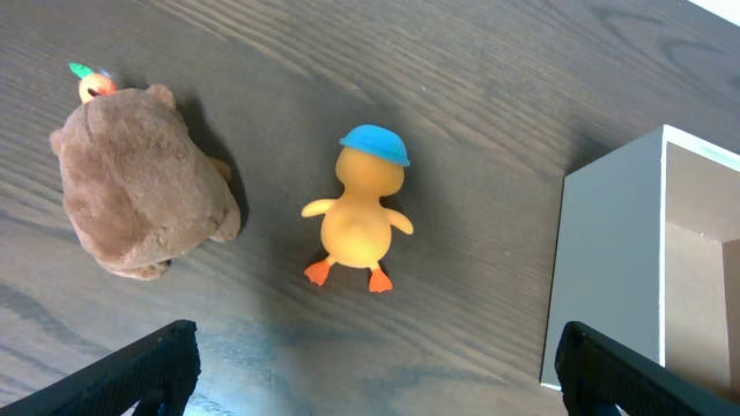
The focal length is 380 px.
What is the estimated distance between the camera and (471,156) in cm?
33.6

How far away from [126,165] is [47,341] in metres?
0.133

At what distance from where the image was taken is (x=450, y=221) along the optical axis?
312 mm

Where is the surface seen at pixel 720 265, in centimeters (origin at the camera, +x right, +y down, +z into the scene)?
(33.8, 5.4, 36.0)

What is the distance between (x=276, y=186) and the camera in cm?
28.8

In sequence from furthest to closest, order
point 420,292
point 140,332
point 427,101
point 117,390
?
point 427,101 → point 420,292 → point 140,332 → point 117,390

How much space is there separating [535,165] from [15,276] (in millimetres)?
402

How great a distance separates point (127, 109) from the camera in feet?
0.656

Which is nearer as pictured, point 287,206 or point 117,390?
point 117,390

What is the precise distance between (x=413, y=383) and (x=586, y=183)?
220 mm

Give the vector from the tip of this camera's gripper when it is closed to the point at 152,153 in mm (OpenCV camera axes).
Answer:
(-115, -63, 100)

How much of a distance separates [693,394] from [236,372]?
0.245 metres

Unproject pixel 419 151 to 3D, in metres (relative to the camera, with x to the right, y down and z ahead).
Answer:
(0.040, -0.049, 0.325)

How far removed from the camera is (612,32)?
0.430m

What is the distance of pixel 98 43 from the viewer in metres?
0.289

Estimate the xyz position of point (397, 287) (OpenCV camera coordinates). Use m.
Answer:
(0.019, 0.059, 0.286)

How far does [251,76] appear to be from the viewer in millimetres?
310

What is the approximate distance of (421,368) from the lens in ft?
0.893

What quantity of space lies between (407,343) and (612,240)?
166 mm

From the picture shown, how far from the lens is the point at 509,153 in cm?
34.7

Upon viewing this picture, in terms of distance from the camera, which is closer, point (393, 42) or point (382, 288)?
point (382, 288)

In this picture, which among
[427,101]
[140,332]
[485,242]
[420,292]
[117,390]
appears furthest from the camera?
[427,101]

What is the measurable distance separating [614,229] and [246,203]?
0.886 ft

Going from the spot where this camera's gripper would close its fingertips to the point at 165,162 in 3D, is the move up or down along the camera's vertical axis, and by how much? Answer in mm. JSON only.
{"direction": "up", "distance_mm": 59}

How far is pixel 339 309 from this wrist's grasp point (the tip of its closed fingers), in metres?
0.182

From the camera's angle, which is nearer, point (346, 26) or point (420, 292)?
point (420, 292)

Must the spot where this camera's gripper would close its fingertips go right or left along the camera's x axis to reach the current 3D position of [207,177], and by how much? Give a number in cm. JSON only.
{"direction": "left", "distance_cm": 9.6}
